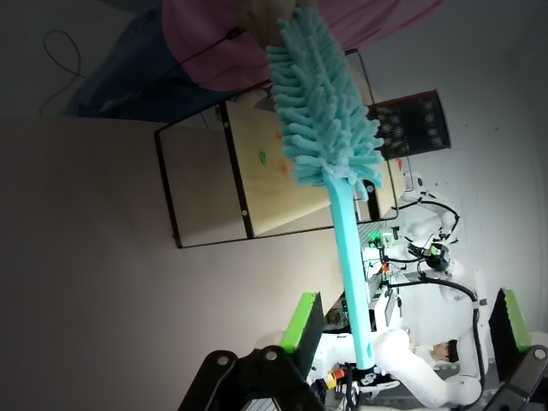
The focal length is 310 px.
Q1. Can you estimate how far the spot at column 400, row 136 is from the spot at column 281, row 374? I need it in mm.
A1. 587 mm

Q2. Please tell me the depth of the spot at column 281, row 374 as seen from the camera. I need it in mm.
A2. 88 mm

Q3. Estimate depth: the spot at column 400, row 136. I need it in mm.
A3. 573 mm

